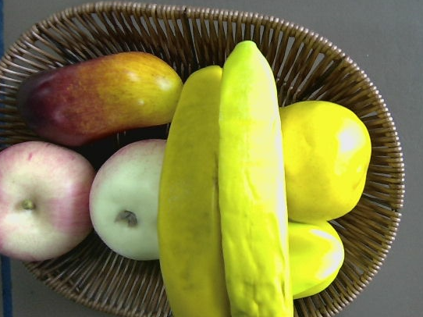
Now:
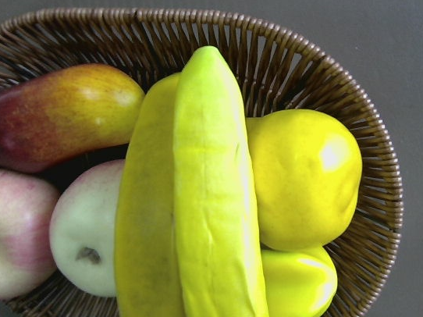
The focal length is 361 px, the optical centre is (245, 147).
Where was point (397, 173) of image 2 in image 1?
[401, 160]
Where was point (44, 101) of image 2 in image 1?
[97, 79]
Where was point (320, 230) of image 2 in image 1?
[336, 201]
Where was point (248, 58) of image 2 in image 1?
[276, 56]
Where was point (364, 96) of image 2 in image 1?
[376, 92]
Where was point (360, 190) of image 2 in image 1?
[367, 176]
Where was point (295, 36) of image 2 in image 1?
[321, 38]
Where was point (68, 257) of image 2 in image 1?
[107, 218]
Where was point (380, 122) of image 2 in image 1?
[388, 114]
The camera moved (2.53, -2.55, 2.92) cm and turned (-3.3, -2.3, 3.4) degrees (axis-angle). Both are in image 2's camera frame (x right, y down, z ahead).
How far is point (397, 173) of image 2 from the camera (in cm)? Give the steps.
Same point in image 1: (401, 160)
Lens distortion: small
With the camera's turn undone = (401, 160) rotated by (3.3, 2.3, -3.4) degrees = (418, 129)
Disparity in y = 129 - 173 = -44 px
Pixels from centre = 129 - 147 = -18 px
Depth = (focal length * move down - pixels from centre * move ahead) / disparity = (361 * (-2.55) - (-18) * 2.92) / (-44) = (-920.55 - (-52.56)) / (-44) = -867.99 / (-44) = 19.7 cm
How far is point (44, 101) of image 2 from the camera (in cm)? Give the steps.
Same point in image 1: (97, 79)
Lens distortion: small
With the camera's turn undone = (97, 79) rotated by (3.3, 2.3, -3.4) degrees = (108, 67)
Disparity in x = 108 - 44 = 64 px
Pixels from centre = 108 - 245 = -137 px
Depth = (focal length * move right - pixels from centre * move ahead) / disparity = (361 * 2.53 - (-137) * 2.92) / 64 = (913.33 - (-400.04)) / 64 = 1313.37 / 64 = 20.5 cm
